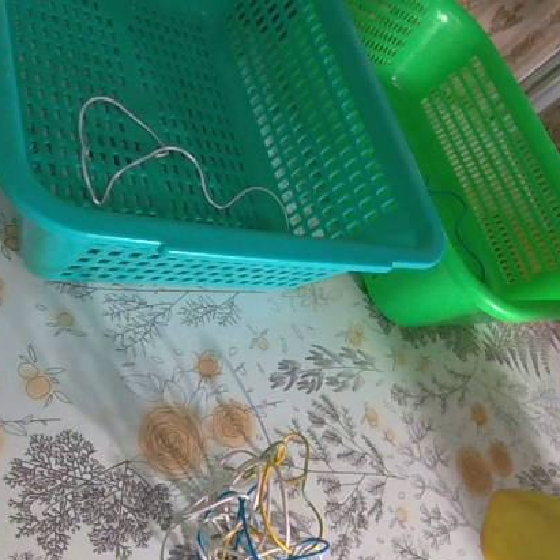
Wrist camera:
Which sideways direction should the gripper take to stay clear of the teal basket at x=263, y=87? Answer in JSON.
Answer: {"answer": "left"}
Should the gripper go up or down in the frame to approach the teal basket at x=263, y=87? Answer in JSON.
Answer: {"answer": "up"}
